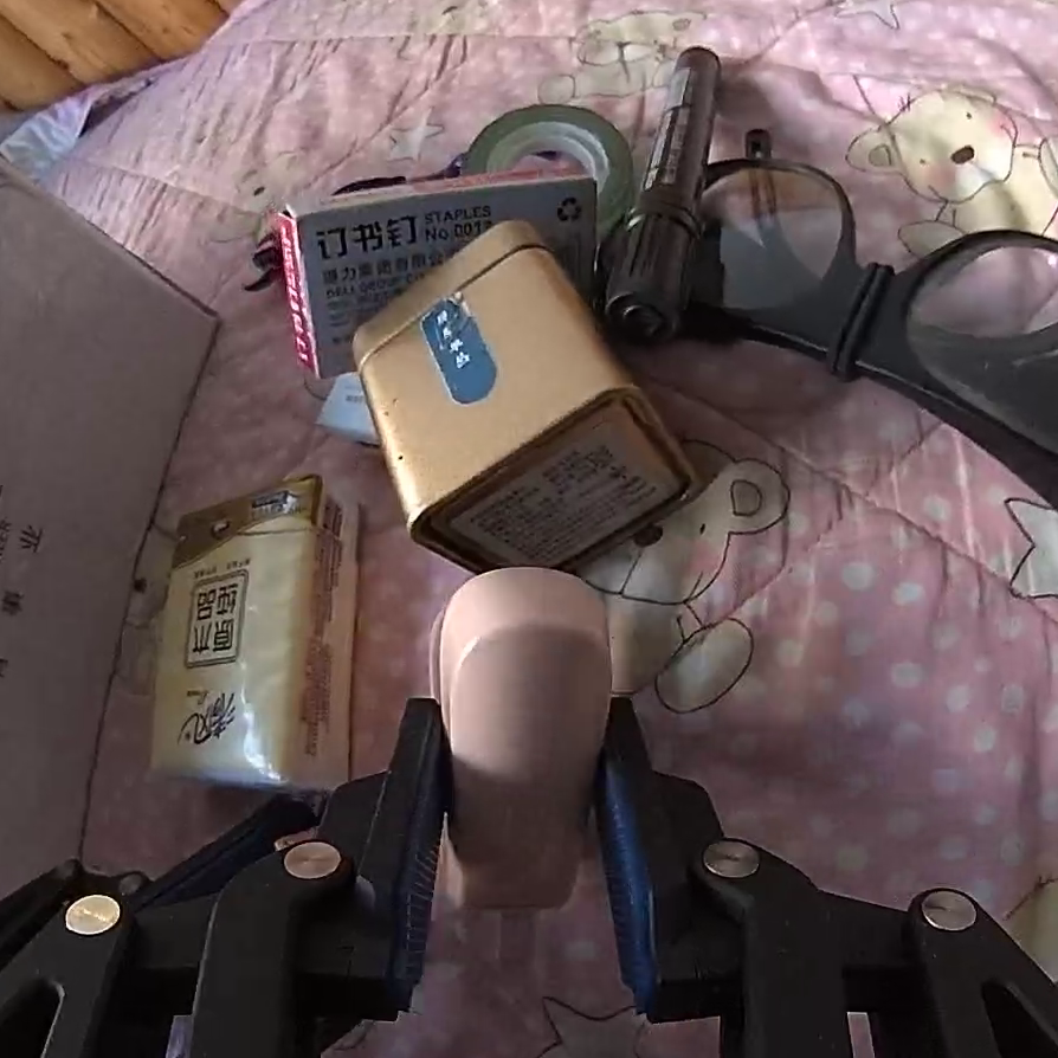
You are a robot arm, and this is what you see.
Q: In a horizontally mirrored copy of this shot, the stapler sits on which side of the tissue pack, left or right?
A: left
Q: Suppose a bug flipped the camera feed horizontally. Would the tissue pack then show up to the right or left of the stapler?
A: right
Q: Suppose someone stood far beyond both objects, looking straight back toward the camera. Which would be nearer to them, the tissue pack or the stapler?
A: the tissue pack
